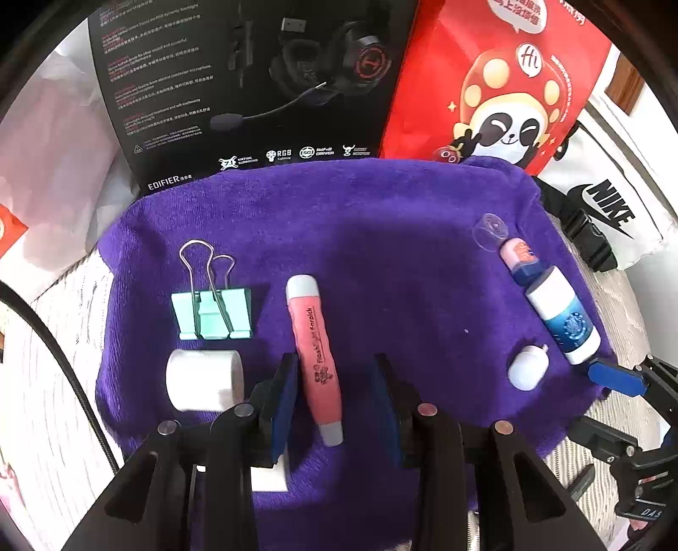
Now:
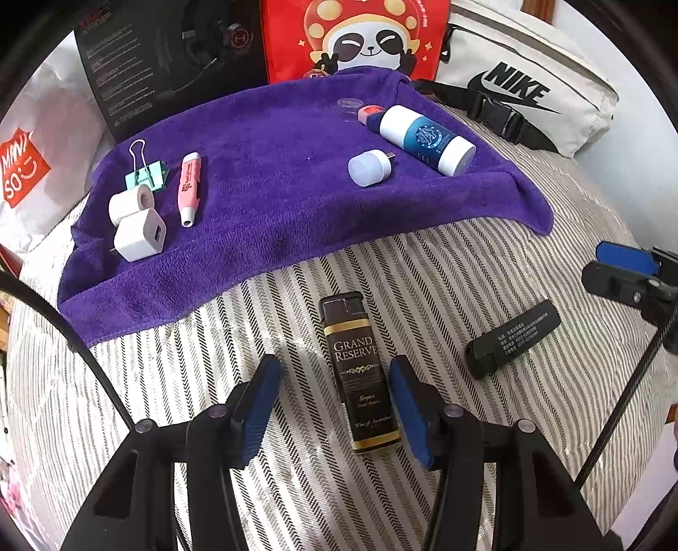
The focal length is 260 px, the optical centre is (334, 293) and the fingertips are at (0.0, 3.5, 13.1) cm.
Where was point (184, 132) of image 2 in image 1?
[264, 208]
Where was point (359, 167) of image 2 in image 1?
[524, 376]
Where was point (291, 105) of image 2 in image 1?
[422, 198]
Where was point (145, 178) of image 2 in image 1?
[214, 312]
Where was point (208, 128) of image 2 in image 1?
[305, 210]
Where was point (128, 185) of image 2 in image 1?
[181, 318]
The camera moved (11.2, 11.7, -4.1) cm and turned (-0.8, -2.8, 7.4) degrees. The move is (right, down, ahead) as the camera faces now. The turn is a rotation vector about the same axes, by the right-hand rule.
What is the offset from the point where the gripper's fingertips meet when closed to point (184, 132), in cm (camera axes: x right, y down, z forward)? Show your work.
Match in image 1: (264, 208)
Lens distortion: too large to triangulate
Depth ≈ 19.8 cm
Right of the camera ≈ -15.6 cm
Down from the camera ≈ -16.8 cm
From the fingertips = (right, down, depth) − fingertips = (-15.6, -16.8, 19.8) − (0.0, 3.5, 13.1) = (-15.6, -20.3, 6.7) cm
Between the fingers? no
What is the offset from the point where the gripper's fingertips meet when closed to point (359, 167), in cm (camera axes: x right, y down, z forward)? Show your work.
Match in image 1: (524, 376)
Lens distortion: too large to triangulate
Depth ≈ 15.8 cm
Right of the camera ≈ 1.7 cm
Down from the camera ≈ -8.4 cm
From the fingertips = (right, down, depth) − fingertips = (1.7, -8.4, 15.8) − (0.0, 3.5, 13.1) = (1.7, -11.9, 2.7) cm
Between the fingers? no
